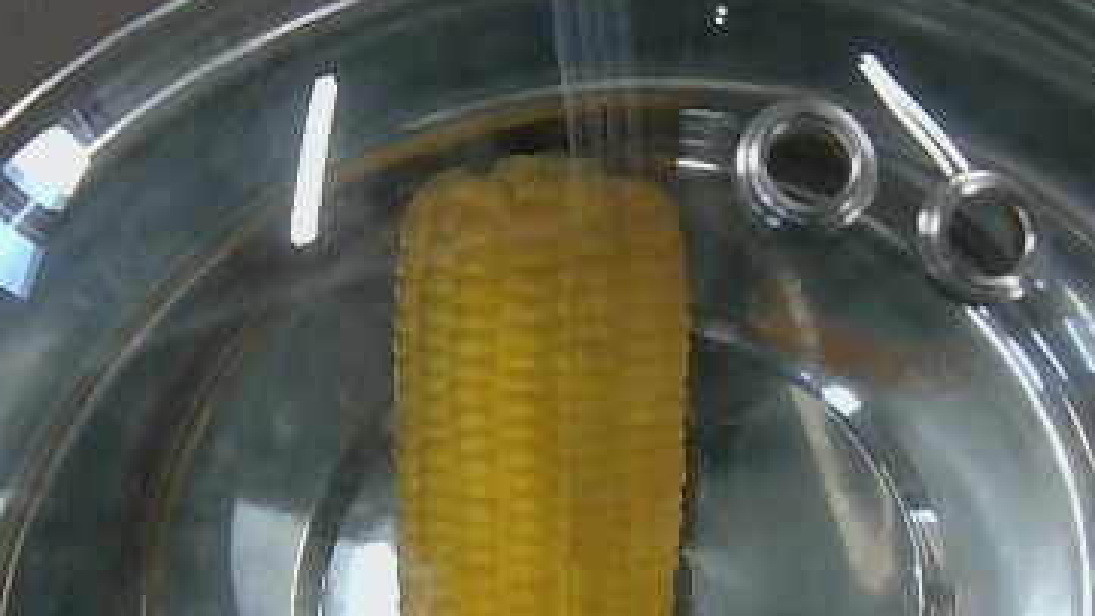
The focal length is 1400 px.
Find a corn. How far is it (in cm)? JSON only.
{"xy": [544, 280], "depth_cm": 22.5}
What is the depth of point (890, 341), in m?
0.259
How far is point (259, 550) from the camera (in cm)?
27.4
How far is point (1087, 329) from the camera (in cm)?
22.1
